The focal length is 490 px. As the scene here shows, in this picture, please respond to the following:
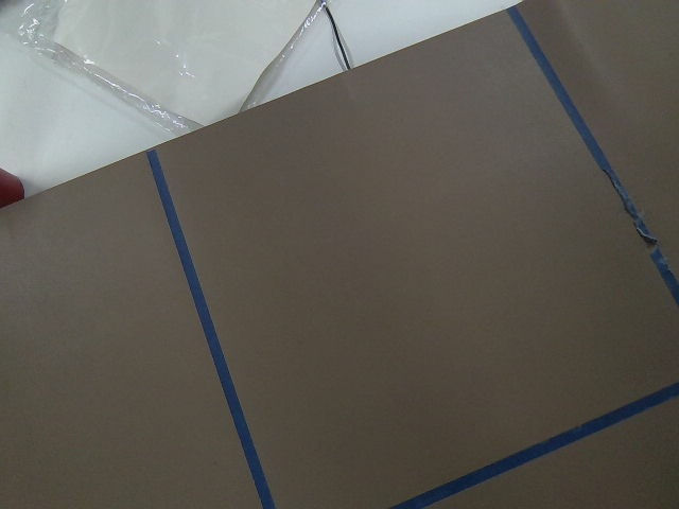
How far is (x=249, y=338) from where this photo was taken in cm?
45.6

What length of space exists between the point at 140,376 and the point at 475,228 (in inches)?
13.41

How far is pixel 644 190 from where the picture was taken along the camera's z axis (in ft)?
1.520

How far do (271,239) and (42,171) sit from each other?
0.347m

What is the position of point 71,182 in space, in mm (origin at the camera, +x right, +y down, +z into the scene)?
(-273, -76, 501)

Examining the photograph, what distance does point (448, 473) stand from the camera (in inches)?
16.50

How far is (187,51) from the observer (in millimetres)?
641

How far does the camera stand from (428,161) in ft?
1.587

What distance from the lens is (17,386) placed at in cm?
45.8

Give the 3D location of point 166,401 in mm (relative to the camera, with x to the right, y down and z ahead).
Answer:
(-158, 130, 447)

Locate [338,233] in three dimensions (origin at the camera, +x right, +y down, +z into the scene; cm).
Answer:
(-0.1, -2.3, 47.3)

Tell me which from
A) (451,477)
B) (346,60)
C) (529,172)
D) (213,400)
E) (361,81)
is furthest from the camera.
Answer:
(346,60)

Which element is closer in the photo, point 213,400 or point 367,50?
point 213,400

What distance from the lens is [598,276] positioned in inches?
17.65

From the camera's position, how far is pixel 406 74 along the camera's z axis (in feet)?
1.662

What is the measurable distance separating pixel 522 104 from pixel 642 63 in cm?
12.9

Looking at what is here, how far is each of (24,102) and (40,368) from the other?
0.382m

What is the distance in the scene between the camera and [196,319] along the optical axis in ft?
1.517

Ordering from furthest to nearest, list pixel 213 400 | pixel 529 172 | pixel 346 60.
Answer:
1. pixel 346 60
2. pixel 529 172
3. pixel 213 400

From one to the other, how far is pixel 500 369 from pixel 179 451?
0.292 meters

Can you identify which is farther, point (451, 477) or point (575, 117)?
point (575, 117)

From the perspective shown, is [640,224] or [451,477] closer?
[451,477]

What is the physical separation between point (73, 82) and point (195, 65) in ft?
0.539
